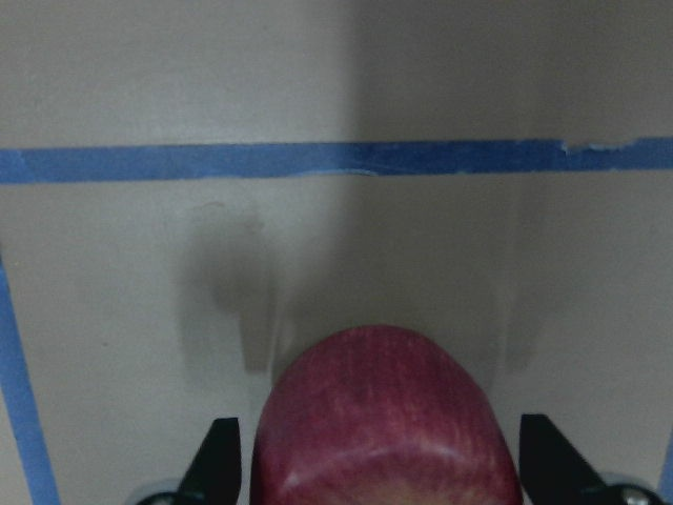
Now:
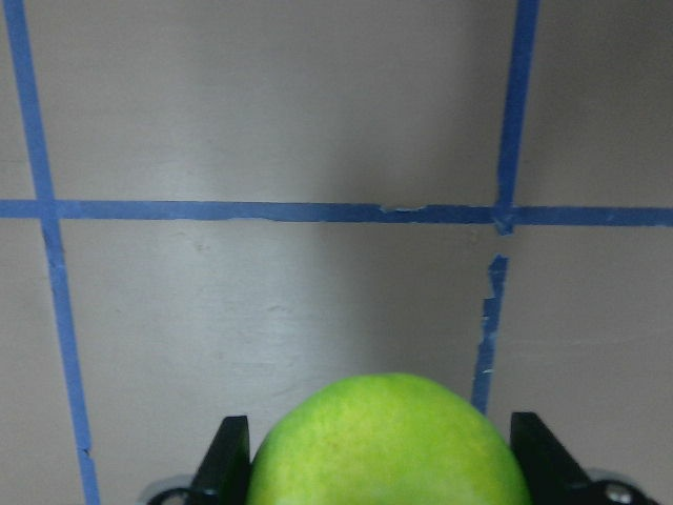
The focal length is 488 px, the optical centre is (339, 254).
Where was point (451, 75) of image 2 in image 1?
out of view
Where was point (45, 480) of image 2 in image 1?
out of view
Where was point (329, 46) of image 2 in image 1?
out of view
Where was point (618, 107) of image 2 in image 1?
out of view
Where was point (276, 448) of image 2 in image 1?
moved
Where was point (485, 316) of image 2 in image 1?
out of view
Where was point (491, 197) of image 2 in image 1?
out of view
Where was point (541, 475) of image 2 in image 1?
on the gripper
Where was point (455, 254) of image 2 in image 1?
out of view
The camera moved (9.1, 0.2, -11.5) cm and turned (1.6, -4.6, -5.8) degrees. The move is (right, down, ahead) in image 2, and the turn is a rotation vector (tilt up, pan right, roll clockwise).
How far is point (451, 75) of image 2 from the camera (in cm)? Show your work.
In image 1: out of view, so can't triangulate
Depth by eye ≈ 23.5 cm
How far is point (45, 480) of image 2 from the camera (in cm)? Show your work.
In image 1: out of view, so can't triangulate
Depth by eye ≈ 31.8 cm
